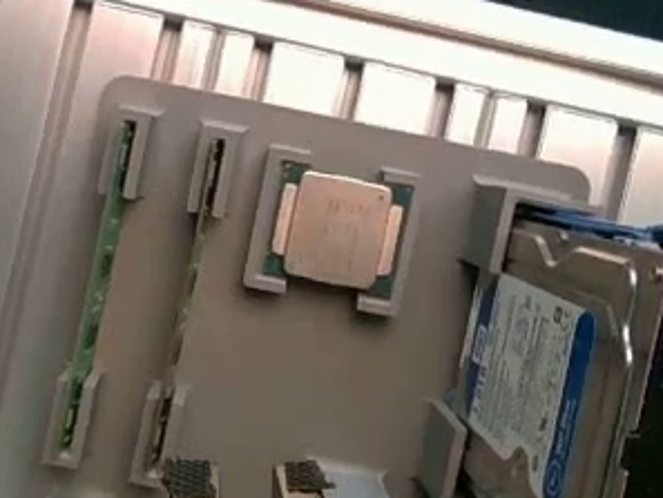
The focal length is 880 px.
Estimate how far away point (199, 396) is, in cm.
36.9
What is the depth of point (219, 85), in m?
0.379
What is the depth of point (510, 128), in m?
0.377
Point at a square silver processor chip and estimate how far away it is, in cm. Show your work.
Location: (335, 228)
Edge pixels: (322, 282), (343, 177)
Span in pixels = √((343 - 322)² + (282 - 177)²) = 107 px
True span ≈ 4.3 cm
Distance = focal length · true span / span in pixels = 880 · 4.3 / 107 = 35.4 cm
